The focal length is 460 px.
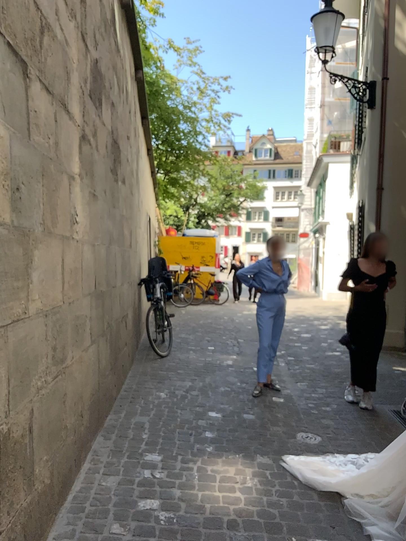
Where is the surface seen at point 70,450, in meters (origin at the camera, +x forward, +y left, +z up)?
(2.47, 0.73, -0.98)

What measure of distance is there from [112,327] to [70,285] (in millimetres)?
1457

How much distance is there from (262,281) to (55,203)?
2.72 meters

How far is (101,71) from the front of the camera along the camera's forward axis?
3.56m

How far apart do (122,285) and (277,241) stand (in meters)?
1.65

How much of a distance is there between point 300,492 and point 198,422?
1.13 m

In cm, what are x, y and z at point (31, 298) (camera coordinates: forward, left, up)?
(186, 70, -12)

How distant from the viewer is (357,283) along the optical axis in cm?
420

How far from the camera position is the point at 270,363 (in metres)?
4.64

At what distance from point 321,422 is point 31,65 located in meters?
3.27

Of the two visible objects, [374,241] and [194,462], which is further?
[374,241]

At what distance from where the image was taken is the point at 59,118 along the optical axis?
7.58 feet

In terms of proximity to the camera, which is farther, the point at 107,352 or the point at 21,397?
the point at 107,352

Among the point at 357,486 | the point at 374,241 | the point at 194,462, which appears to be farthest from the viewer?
the point at 374,241

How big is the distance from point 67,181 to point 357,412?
3183mm

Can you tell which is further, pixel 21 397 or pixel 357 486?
pixel 357 486

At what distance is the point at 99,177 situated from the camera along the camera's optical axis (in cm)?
346

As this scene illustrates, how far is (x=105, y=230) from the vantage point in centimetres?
363

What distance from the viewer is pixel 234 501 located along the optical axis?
245cm

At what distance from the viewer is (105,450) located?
9.72 ft

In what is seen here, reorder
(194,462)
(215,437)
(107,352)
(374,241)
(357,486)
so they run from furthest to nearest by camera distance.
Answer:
(374,241)
(107,352)
(215,437)
(194,462)
(357,486)

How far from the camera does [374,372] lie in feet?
13.9

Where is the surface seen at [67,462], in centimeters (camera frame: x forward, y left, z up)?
(243, 73, -103)
